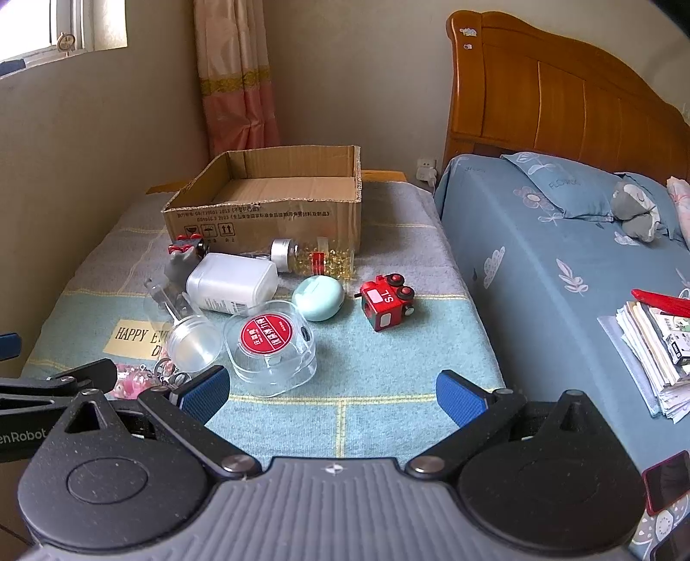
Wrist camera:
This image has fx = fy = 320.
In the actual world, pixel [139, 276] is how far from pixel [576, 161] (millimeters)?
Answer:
approximately 1442 mm
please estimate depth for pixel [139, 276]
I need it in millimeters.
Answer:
approximately 387 mm
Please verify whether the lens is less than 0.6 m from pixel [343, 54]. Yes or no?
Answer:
no
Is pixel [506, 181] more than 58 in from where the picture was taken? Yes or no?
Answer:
no
